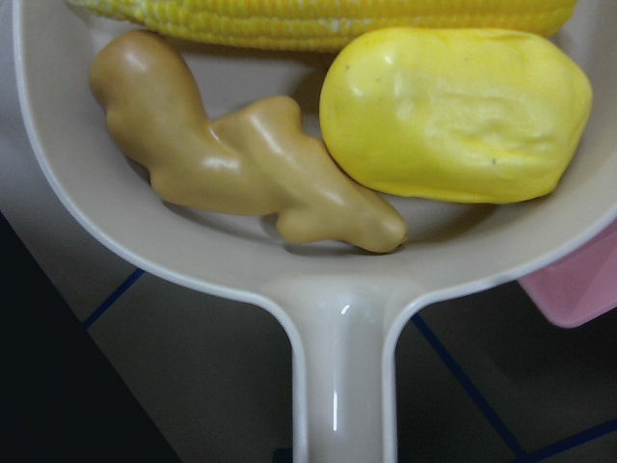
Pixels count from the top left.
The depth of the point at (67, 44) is 16 centimeters.
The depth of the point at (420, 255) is 16 centimeters.
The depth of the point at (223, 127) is 16 centimeters.
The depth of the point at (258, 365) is 52 centimeters.
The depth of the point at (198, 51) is 18 centimeters.
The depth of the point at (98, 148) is 17 centimeters.
